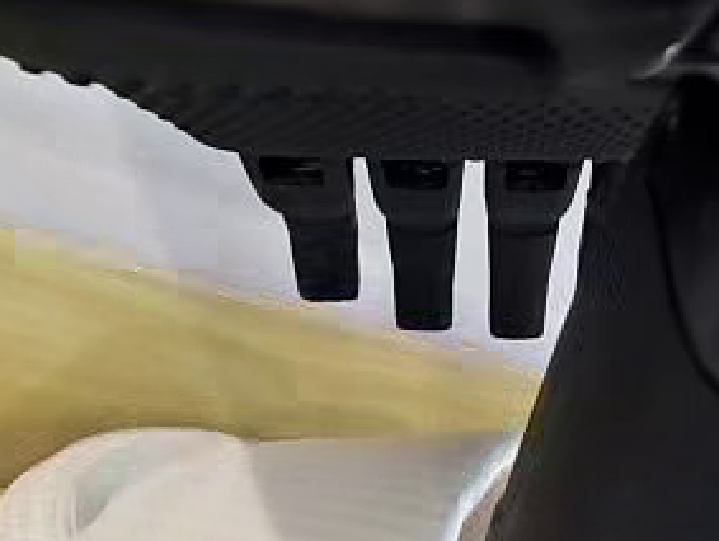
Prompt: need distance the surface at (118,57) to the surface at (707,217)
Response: 4.8 cm

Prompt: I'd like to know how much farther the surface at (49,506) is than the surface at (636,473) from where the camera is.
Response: 14.1 cm

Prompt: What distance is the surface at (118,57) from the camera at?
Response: 6.7 cm

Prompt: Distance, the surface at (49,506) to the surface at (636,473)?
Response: 17.7 cm

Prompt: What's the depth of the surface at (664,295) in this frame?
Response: 5.9 cm

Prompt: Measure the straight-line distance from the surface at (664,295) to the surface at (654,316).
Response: 0.2 cm

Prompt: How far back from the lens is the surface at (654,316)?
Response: 6.0 cm

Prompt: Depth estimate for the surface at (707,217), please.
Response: 5.5 cm

